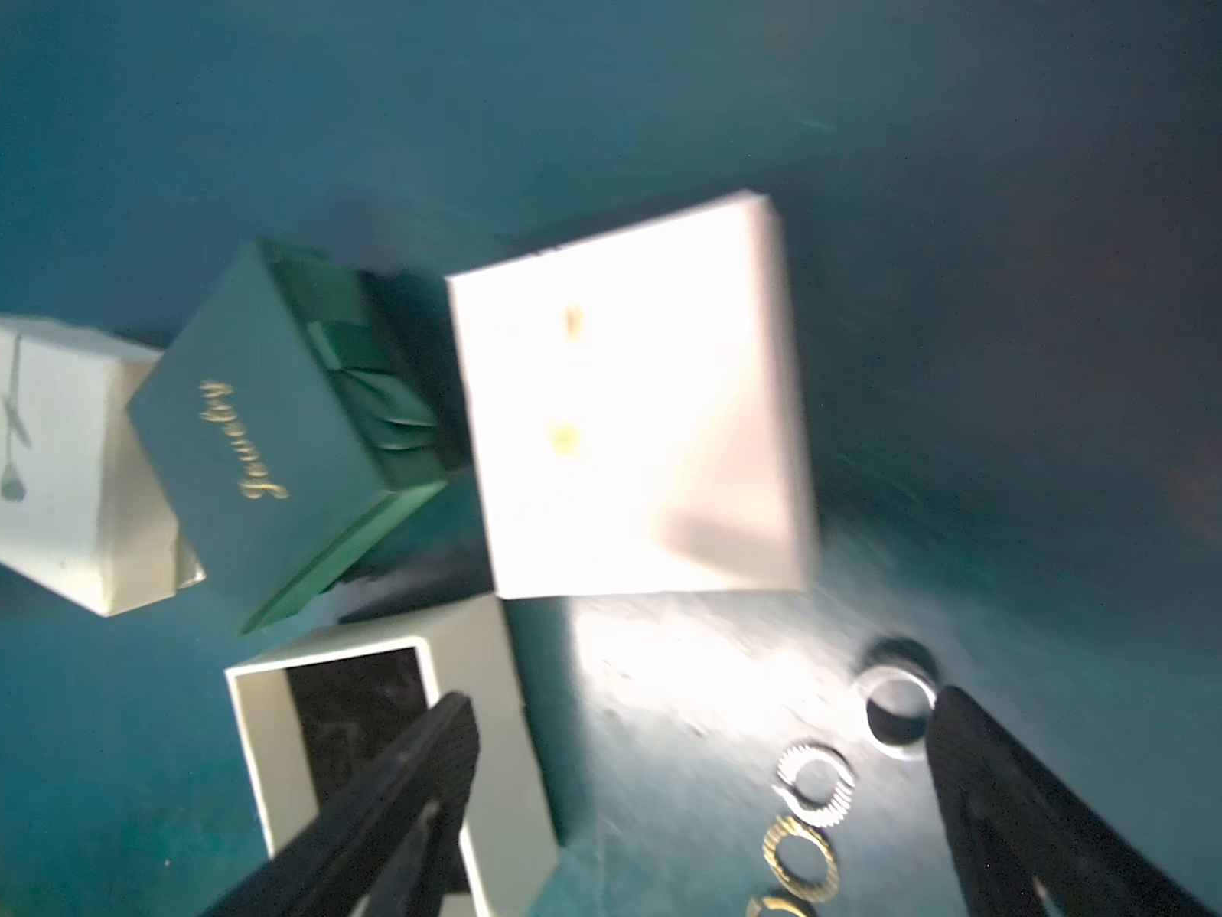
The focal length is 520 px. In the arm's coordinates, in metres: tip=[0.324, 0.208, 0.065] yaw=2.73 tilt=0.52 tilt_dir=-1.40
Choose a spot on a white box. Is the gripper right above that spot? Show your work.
White box: at (621, 336)
Where the gripper would land: (763, 631)
Gap right in the image ≈ -0.032 m
Gap up in the image ≈ 0.076 m
Image right, in the arm's axes = (cos(yaw), sin(yaw)) = (cos(2.73), sin(2.73)) = (-0.916, 0.400)
Image up, in the arm's axes = (-sin(yaw), cos(yaw)) = (-0.400, -0.916)
Move = gap right · image right + gap up · image up = -0.032 · (-0.916, 0.400) + 0.076 · (-0.400, -0.916) = (-0.001, -0.082) m
New position = tip + move = (0.324, 0.208) + (-0.001, -0.082) = (0.323, 0.126) m
Distance to move = √((-0.001)² + (-0.082)²) = 0.082 m
Lined up (within 0.02 m)? 0.082 ≥ 0.02, so no
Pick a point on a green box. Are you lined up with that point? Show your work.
Green box: at (294, 448)
Where the gripper would land: (763, 631)
Gap right in the image ≈ -0.133 m
Gap up in the image ≈ 0.047 m
Image right, in the arm's axes = (cos(yaw), sin(yaw)) = (cos(2.73), sin(2.73)) = (-0.916, 0.400)
Image up, in the arm's axes = (-sin(yaw), cos(yaw)) = (-0.400, -0.916)
Move = gap right · image right + gap up · image up = -0.133 · (-0.916, 0.400) + 0.047 · (-0.400, -0.916) = (0.103, -0.096) m
New position = tip + move = (0.324, 0.208) + (0.103, -0.096) = (0.427, 0.112) m
Distance to move = √(0.103² + (-0.096)²) = 0.141 m
Lined up (within 0.02 m)? 0.141 ≥ 0.02, so no
